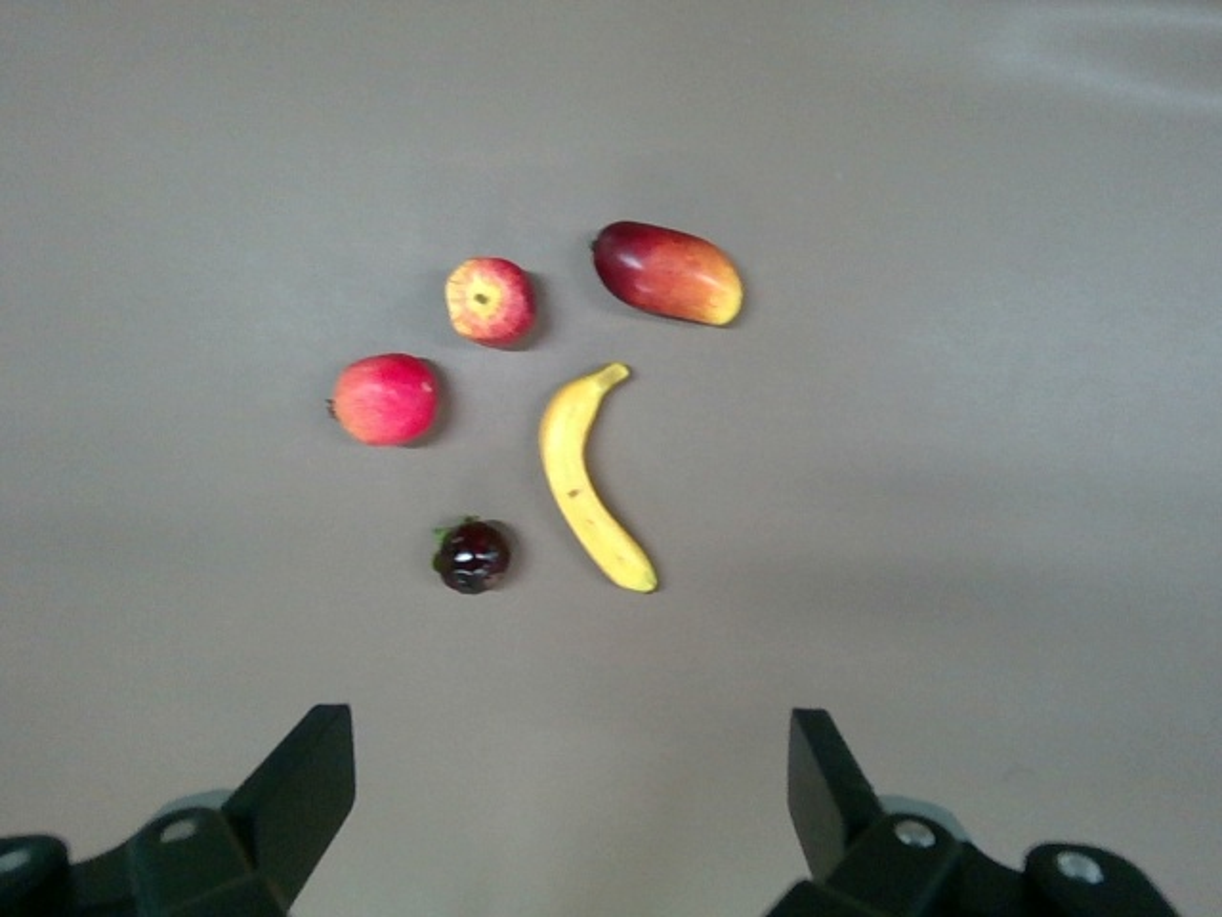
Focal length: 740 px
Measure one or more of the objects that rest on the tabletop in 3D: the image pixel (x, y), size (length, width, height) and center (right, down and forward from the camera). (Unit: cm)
red apple: [386, 398], [7.7, 6.8, 6.7], [-17.5, -4.9, 60.1] cm

